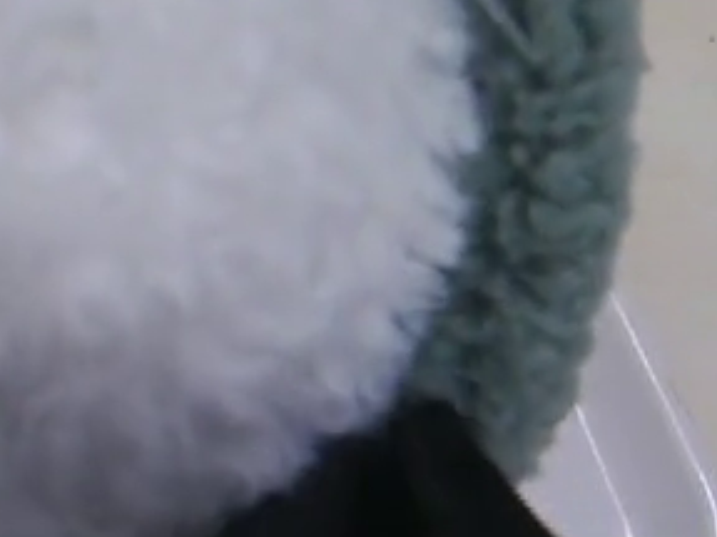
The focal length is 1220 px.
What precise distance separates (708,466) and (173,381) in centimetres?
19.5

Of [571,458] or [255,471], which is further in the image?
[571,458]

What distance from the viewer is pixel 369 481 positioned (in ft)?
0.373

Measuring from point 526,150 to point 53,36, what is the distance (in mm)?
46

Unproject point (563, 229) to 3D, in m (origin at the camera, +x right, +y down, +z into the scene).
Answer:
(0.020, -0.004, 0.118)

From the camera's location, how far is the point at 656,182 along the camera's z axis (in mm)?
291

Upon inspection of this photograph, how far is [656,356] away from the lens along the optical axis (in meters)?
0.283

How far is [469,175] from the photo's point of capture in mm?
120

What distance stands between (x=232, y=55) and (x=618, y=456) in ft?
0.615

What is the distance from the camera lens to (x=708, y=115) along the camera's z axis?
29.7 centimetres

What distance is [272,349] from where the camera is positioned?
0.382 ft

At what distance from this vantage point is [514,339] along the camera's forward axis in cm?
12.1

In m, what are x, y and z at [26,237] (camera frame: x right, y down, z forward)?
(-0.030, -0.003, 0.111)

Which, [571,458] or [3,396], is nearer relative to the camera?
[3,396]

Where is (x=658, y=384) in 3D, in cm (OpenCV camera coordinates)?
(6.8, 2.6, 28.2)

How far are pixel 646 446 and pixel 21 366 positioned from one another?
194 millimetres

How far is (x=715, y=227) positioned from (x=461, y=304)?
186 millimetres

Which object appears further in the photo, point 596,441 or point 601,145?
point 596,441

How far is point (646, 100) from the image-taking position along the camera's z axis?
0.294 meters

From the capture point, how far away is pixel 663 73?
296 mm
